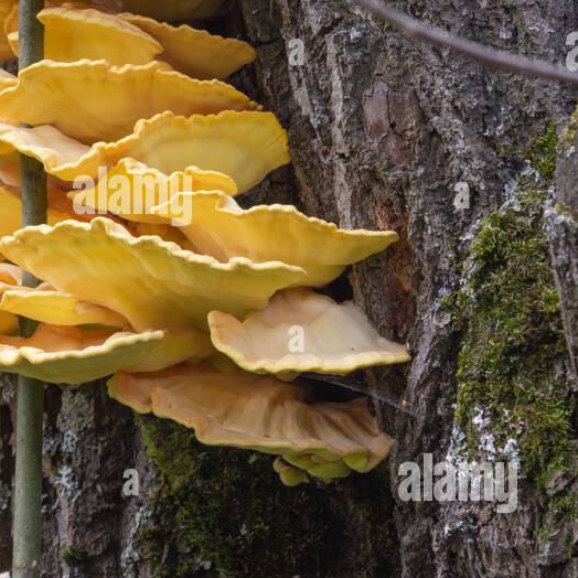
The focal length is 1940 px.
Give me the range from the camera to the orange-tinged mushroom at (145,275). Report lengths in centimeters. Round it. 89 centimeters
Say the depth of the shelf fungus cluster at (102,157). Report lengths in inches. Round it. 36 inches
